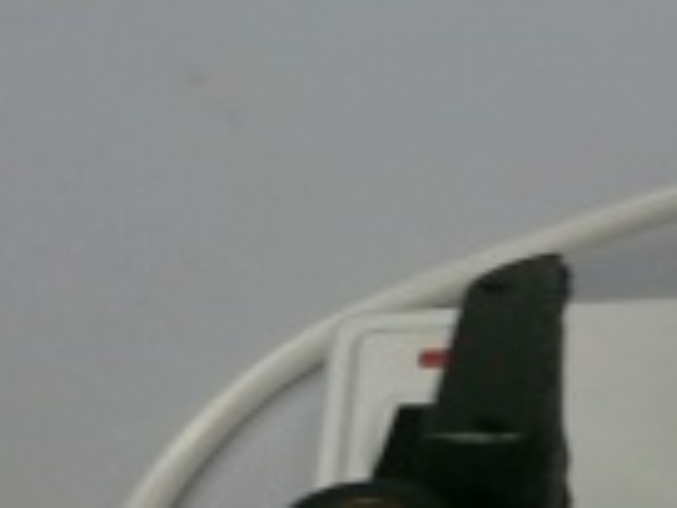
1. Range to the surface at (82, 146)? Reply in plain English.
From the viewpoint of this photo, the surface at (82, 146) is 25.6 centimetres away.
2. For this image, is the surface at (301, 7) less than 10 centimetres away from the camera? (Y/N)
N
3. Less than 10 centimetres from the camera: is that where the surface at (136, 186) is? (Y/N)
N
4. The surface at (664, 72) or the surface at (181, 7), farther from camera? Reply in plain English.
Out of the surface at (664, 72) and the surface at (181, 7), the one further from the camera is the surface at (181, 7).
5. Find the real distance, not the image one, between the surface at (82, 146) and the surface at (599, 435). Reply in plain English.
The distance separating the surface at (82, 146) and the surface at (599, 435) is roughly 14.4 centimetres.
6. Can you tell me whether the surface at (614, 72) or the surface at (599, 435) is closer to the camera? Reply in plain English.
Of the two, the surface at (614, 72) and the surface at (599, 435), the one nearest the camera is the surface at (599, 435).
